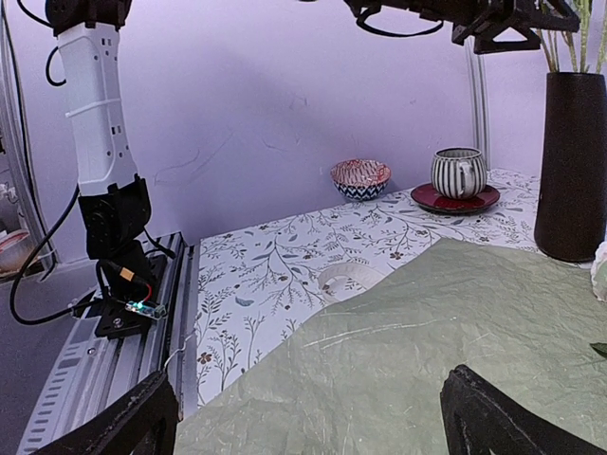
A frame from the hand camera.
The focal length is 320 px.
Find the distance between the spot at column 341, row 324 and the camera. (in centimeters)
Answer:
About 25.4 centimeters.
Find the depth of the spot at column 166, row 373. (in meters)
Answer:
About 0.249 meters.
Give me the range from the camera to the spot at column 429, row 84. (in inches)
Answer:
About 25.5 inches.
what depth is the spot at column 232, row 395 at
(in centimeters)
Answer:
About 21.2 centimeters.
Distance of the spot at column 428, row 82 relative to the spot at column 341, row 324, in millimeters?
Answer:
About 614 millimeters.
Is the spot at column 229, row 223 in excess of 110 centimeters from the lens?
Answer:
No.
